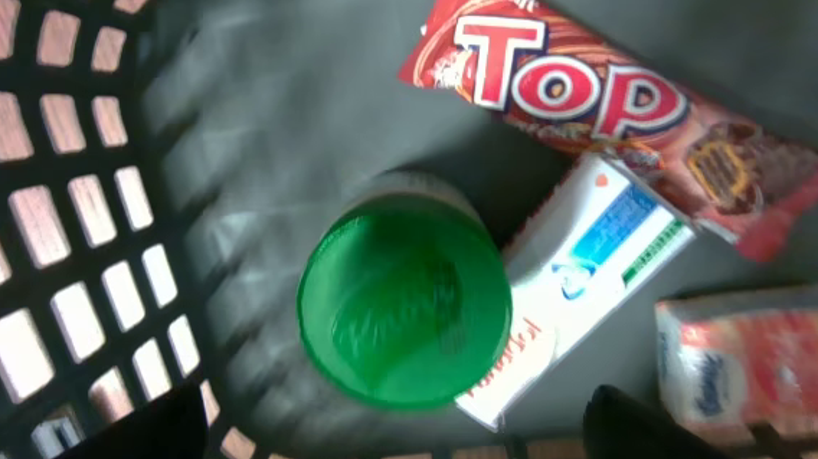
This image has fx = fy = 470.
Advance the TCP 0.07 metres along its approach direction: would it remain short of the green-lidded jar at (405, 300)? no
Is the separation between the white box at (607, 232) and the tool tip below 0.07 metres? no
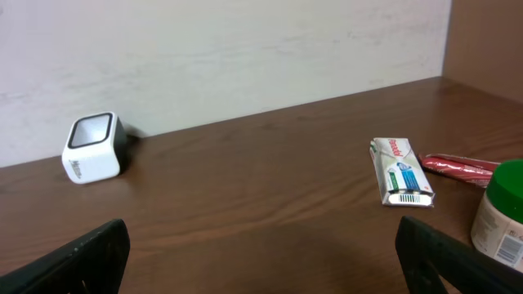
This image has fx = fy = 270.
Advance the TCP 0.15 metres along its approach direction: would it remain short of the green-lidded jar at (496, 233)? no
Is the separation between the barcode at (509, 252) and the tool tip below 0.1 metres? no
